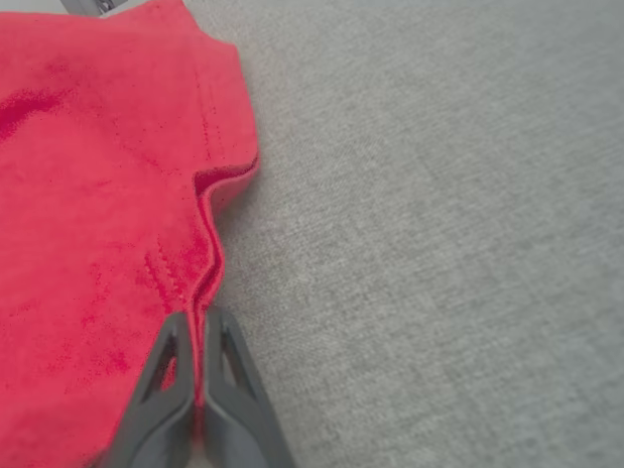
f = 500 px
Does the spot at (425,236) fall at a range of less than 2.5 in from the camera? nope
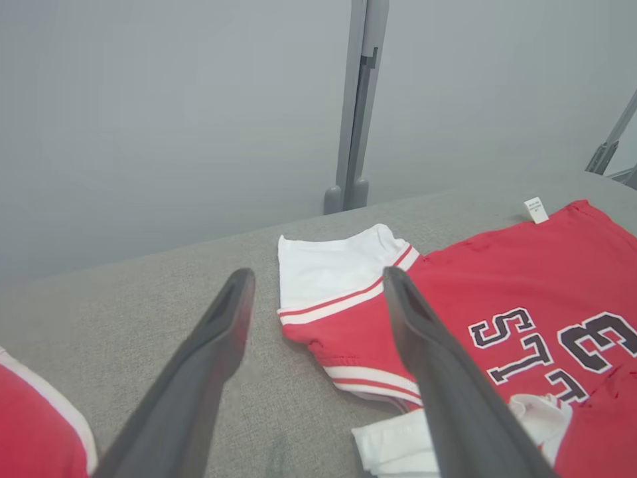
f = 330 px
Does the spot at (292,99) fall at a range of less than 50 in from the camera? yep
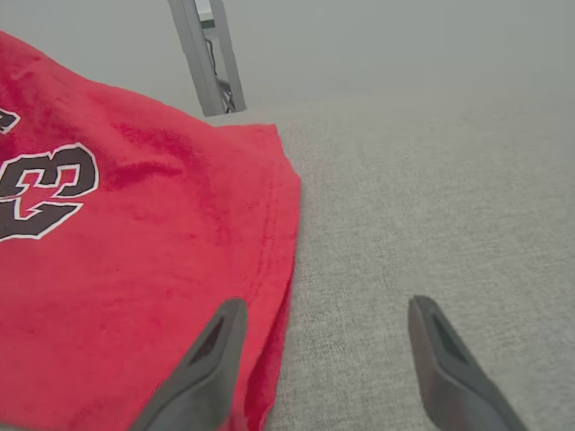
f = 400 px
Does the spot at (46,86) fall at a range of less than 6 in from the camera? nope
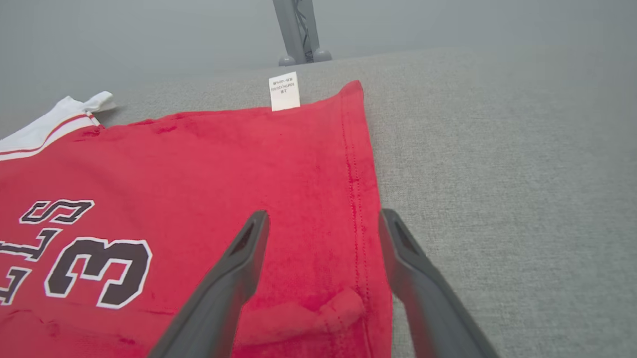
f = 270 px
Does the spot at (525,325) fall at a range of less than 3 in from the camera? nope
